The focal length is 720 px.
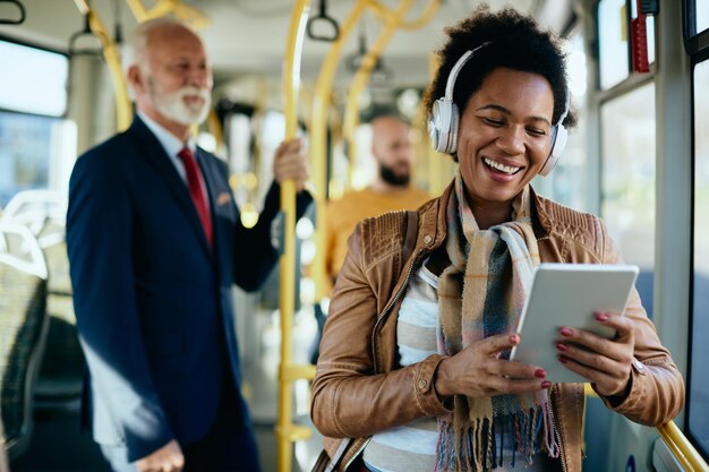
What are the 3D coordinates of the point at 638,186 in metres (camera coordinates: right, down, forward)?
(1.35, -0.24, 3.43)

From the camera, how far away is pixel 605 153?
3.17 metres

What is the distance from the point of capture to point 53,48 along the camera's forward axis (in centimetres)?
263

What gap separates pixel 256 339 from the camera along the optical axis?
6.75 metres

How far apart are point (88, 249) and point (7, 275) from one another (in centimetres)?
89

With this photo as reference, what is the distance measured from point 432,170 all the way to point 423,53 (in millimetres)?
2121

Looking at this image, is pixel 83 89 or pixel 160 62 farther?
pixel 83 89

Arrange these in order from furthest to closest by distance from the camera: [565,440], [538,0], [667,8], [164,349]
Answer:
[538,0] → [164,349] → [667,8] → [565,440]

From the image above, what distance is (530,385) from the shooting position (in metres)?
1.17

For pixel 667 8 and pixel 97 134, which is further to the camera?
pixel 97 134

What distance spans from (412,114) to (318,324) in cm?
821

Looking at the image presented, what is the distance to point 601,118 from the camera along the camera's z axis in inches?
120

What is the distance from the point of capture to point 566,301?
1.08 metres

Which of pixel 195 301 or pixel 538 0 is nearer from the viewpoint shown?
pixel 195 301

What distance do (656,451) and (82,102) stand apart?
2.42 meters

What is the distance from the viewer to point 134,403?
6.42ft

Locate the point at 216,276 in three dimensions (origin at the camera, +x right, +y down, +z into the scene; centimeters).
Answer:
(-43, 13, 226)

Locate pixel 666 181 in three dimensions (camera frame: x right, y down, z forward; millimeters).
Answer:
(809, -141, 1871)

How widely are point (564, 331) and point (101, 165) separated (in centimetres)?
144

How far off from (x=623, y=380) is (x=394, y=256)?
1.61 ft

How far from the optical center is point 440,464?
1.36 meters

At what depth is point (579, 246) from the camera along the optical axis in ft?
4.71

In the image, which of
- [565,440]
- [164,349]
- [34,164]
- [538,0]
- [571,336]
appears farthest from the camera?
[538,0]
